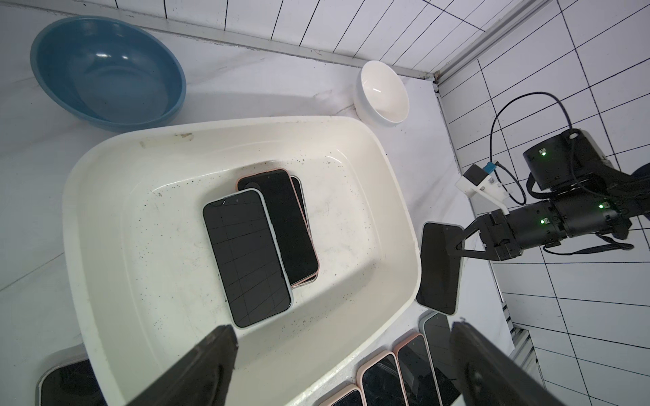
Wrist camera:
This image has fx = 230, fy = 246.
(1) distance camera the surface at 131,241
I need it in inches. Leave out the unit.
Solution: 10
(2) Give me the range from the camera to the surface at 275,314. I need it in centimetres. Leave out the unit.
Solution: 29
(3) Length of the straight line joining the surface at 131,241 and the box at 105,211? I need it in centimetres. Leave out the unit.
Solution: 4
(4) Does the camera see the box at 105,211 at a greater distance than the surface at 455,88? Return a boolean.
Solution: False
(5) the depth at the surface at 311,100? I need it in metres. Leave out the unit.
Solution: 0.41
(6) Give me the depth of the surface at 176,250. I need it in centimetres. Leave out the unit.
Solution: 26
